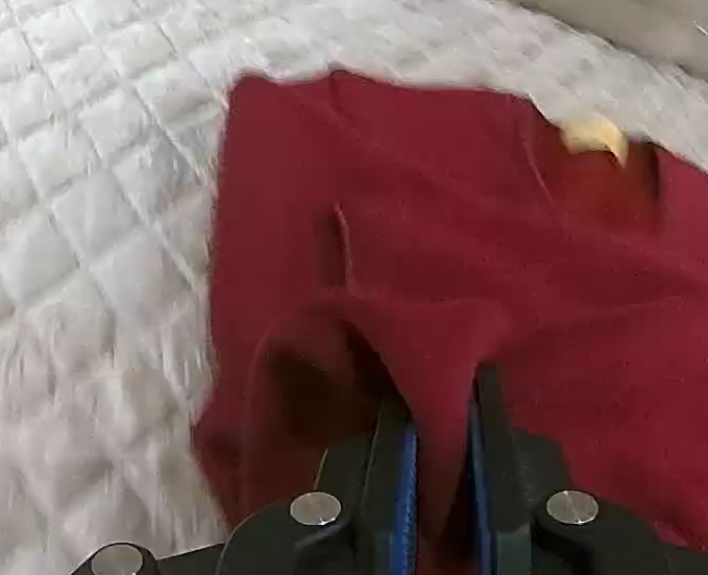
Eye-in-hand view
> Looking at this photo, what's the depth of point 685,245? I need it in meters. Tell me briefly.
0.324 m or so.
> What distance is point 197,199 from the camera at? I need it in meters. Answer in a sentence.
That's 0.261 m.
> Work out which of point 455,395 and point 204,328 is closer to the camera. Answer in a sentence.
Point 455,395 is in front.
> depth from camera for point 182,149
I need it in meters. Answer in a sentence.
The camera is 0.270 m from point 182,149.
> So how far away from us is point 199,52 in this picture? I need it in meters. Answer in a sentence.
The depth is 0.298 m.
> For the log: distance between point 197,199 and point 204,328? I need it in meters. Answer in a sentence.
I get 0.058 m.
